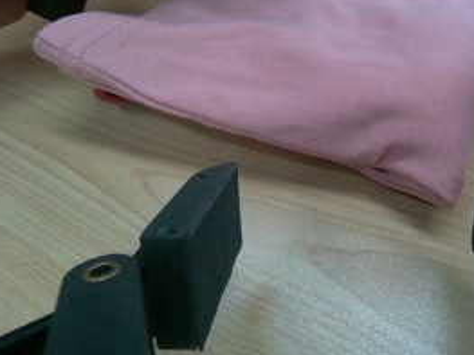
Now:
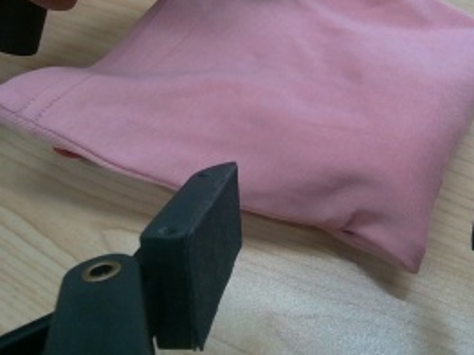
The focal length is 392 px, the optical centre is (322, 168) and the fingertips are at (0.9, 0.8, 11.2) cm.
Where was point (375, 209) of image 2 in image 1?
[410, 141]
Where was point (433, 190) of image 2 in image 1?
out of view
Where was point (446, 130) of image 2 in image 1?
out of view
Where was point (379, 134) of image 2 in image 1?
[415, 69]
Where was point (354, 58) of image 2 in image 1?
[388, 8]
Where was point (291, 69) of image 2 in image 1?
[325, 22]
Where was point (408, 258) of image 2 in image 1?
[444, 190]
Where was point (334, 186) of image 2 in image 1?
[367, 118]
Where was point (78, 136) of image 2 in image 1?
[117, 72]
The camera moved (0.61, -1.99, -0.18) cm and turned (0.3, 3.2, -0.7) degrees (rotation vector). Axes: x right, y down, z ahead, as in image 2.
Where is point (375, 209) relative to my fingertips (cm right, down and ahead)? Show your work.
In image 1: (410, 141)
Lens distortion: small
With the camera's turn undone = (410, 141) rotated by (-0.3, -3.2, 0.7) degrees = (388, 144)
Disparity in y = 144 - 209 = -65 px
Pixels from centre = 144 - 168 = -24 px
Depth = (focal length × move down - pixels from centre × move ahead) / disparity = (392 × (-1.99) - (-24) × (-0.18)) / (-65) = (-780.08 - 4.32) / (-65) = -784.4 / (-65) = 12.1 cm
Right of the camera = (x - centre x) × depth / focal length = (375 - 322) × 12.1 / 392 = 1.6 cm
Down from the camera = (y - centre y) × depth / focal length = (209 - 168) × 12.1 / 392 = 1.3 cm
From the fingertips = (right, down, depth) - fingertips = (1.6, 1.3, 12.1) - (0.9, 0.8, 11.2) = (0.7, 0.5, 0.9) cm
If I closed now, would that point be between the fingertips? maybe
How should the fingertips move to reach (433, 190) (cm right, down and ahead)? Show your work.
In image 1: out of view, so can't triangulate
Depth ≈ 12.4 cm
Right of the camera = (x - centre x) × depth / focal length = (433 - 322) × 12.4 / 392 = 3.5 cm
Down from the camera = (y - centre y) × depth / focal length = (190 - 168) × 12.4 / 392 = 0.7 cm
From the fingertips = (right, down, depth) - fingertips = (3.5, 0.7, 12.4) - (0.9, 0.8, 11.2) = (2.6, -0.1, 1.2) cm
If I closed now, would that point be between the fingertips? maybe
